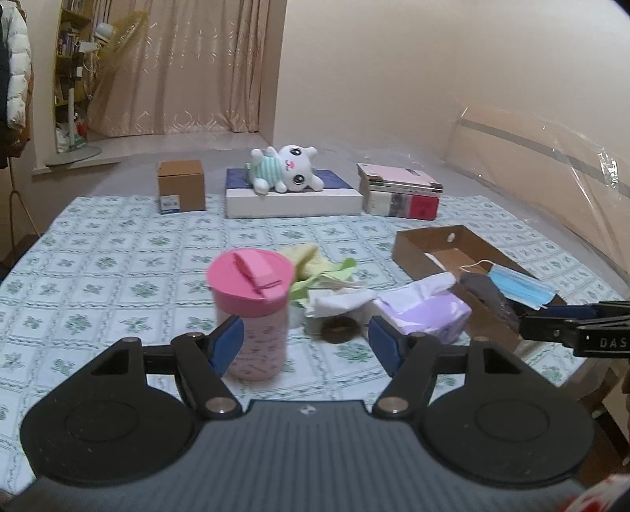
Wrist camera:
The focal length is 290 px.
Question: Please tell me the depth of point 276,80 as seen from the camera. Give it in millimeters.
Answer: 1371 millimeters.

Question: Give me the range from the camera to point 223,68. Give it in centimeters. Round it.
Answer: 179 centimeters.

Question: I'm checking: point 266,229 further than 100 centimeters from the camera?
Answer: No.

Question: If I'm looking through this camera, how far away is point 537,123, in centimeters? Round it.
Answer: 111 centimeters.

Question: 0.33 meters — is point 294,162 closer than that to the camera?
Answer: No.

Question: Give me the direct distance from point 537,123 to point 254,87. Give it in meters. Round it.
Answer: 1.84 meters.

